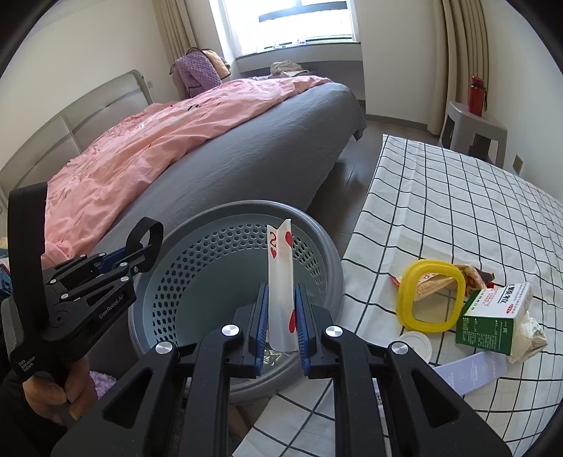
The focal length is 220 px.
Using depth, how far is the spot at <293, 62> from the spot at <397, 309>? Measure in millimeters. 2338 mm.
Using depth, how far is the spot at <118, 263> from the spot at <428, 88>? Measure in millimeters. 2041 mm.
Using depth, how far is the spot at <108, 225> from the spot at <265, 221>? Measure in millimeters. 299 mm.
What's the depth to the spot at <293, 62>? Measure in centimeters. 166.0 cm.
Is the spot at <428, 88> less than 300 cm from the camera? Yep.
